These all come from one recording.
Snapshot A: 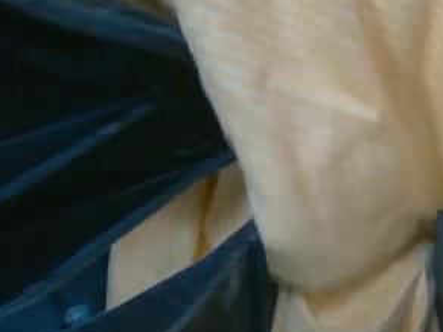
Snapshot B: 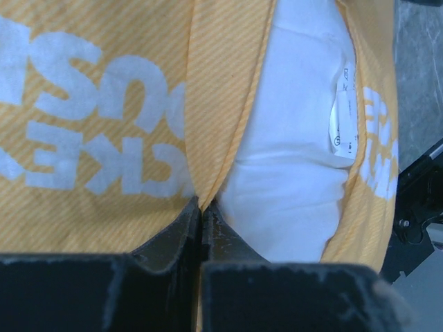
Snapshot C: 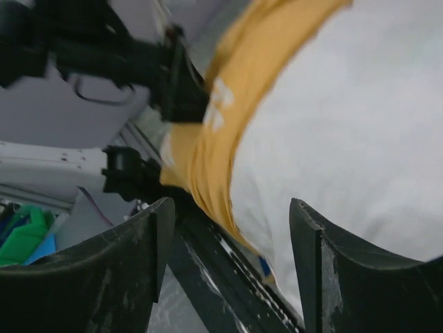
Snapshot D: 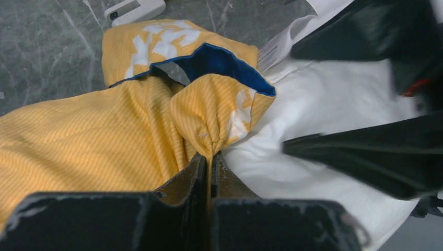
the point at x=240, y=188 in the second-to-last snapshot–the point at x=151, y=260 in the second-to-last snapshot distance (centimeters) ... 21.1
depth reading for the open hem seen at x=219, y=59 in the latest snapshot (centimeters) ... 15.0
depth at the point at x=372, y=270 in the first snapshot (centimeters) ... 12.7
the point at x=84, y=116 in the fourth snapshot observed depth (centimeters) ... 17.6
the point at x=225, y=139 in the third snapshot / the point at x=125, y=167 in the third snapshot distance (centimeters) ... 28.8
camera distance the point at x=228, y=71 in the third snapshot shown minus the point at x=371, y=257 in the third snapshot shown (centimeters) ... 28.7
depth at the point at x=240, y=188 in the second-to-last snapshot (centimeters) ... 31.3
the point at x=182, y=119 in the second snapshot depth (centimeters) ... 13.0
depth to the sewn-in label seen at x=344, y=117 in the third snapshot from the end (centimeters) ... 16.7
